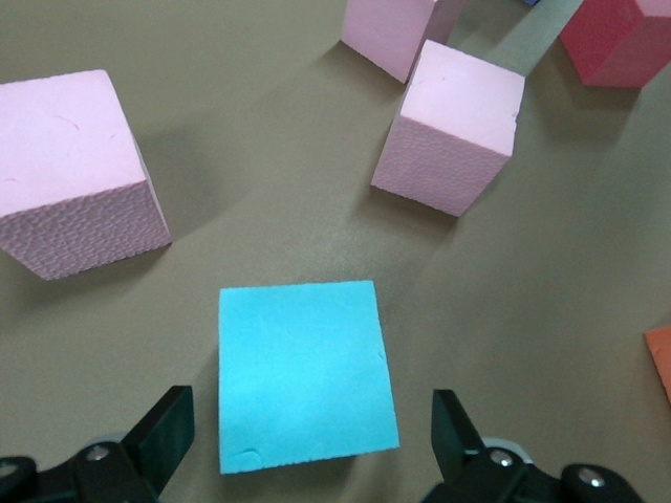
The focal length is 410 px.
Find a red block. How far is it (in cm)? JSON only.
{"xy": [615, 41], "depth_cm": 29.8}
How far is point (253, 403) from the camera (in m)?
0.132
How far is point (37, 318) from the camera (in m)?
0.187
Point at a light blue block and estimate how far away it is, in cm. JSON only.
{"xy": [306, 388], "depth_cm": 13.7}
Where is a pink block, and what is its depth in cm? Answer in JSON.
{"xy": [80, 210], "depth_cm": 15.9}
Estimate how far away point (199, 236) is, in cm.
21.7
